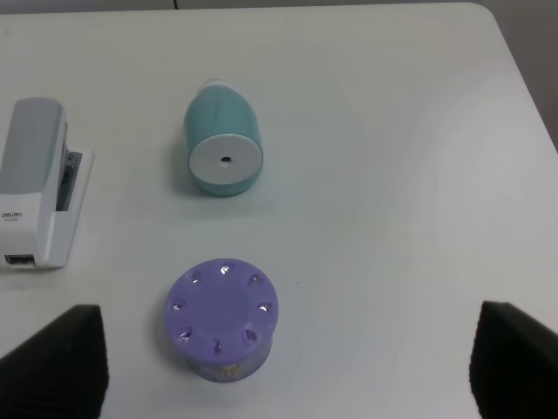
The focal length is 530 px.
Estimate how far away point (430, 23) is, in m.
0.644
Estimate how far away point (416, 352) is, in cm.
39.5
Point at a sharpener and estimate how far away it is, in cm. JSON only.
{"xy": [224, 147], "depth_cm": 41.5}
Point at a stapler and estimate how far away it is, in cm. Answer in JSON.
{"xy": [35, 182], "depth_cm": 40.9}
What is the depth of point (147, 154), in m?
0.510
